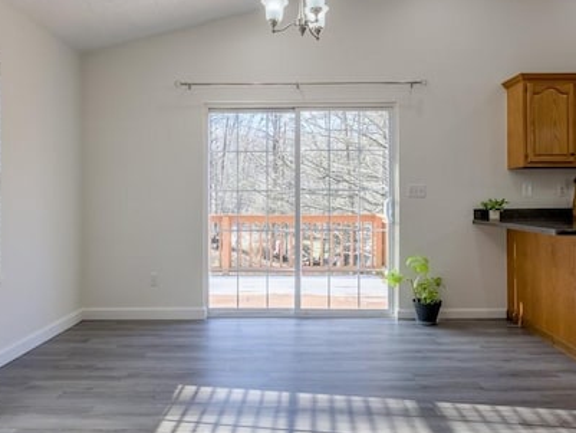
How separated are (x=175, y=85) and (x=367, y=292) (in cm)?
272

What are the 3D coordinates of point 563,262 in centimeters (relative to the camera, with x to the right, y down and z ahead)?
(207, 35, 374)

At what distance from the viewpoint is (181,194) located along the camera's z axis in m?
4.91

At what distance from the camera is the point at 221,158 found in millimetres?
4974

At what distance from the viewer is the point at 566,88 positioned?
4355 millimetres

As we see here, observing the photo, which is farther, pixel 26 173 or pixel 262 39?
pixel 262 39

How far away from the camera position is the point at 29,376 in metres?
3.33

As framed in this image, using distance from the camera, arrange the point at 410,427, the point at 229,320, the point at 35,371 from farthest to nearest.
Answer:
1. the point at 229,320
2. the point at 35,371
3. the point at 410,427

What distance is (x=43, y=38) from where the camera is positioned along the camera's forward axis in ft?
13.8

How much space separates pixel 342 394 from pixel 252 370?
0.72 meters

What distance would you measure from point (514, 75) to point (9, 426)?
15.5ft

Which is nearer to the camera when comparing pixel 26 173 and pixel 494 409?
pixel 494 409

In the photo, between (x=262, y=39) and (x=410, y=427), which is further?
(x=262, y=39)

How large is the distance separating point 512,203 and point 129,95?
149 inches

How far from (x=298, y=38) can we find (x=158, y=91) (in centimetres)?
142

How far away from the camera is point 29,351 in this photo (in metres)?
3.91

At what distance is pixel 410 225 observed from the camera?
4799mm

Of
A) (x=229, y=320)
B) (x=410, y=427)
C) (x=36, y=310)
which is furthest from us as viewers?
(x=229, y=320)

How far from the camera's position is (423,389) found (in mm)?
2981

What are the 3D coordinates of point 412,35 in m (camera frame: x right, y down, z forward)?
(1.19, -1.72, 4.78)

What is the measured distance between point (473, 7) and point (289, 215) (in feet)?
8.69

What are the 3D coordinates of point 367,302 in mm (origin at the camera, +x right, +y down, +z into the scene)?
(782, 849, 5003)

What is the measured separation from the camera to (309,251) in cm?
499
